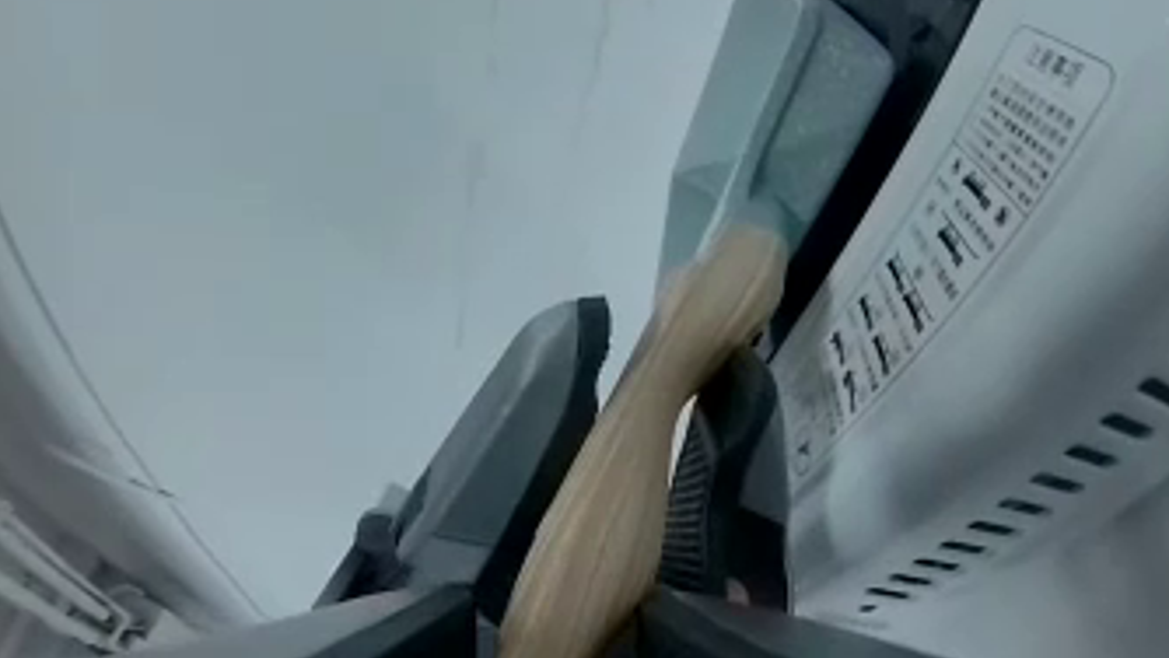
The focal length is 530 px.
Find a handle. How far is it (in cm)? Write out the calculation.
Position in the image: (593, 561)
Edges: (538, 538), (648, 583)
Size in the image = sqrt((648 - 538)**2 + (583 - 538)**2) = 119 px
Physical size ~ 2.2 cm
Depth = focal length * physical size / size in the image = 530 * 2.2 / 119 = 9.8 cm
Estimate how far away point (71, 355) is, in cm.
103.1
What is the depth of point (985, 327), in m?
0.10
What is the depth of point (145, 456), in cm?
128.7
